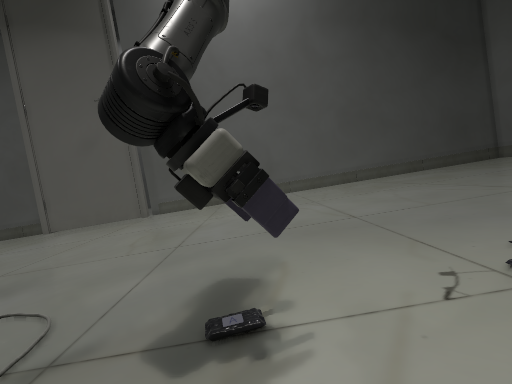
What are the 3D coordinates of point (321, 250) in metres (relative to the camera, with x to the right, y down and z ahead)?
(0.147, 0.131, 0.637)

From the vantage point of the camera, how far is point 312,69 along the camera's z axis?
8.177 ft

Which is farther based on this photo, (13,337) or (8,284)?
(8,284)

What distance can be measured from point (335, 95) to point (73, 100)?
87.84 inches

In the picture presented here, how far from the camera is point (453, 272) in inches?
16.48

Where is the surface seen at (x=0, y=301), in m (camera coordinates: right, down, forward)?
(-0.589, 0.253, 0.656)

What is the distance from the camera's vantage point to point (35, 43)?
2.351 meters

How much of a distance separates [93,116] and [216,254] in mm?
2207

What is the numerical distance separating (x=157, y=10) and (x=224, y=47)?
2.139ft

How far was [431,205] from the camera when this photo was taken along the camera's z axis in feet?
3.063

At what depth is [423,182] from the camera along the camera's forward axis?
1.620 metres

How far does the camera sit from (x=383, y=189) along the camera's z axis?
1.603 metres

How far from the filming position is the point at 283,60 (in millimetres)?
2485

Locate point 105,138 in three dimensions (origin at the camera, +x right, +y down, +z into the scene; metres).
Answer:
(-1.268, -0.451, 2.397)

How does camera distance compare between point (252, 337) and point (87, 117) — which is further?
point (87, 117)

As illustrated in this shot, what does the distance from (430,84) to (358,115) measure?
0.690 m

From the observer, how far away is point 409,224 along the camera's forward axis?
29.01 inches

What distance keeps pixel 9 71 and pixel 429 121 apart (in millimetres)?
3596

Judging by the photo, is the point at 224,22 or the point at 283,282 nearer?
the point at 224,22

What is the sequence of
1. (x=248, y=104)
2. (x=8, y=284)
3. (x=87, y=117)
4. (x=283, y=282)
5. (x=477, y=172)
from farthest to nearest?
(x=87, y=117) → (x=477, y=172) → (x=8, y=284) → (x=283, y=282) → (x=248, y=104)

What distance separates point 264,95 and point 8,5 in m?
3.185

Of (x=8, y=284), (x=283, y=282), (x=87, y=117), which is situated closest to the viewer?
(x=283, y=282)

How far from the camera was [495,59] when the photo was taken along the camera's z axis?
243.3cm
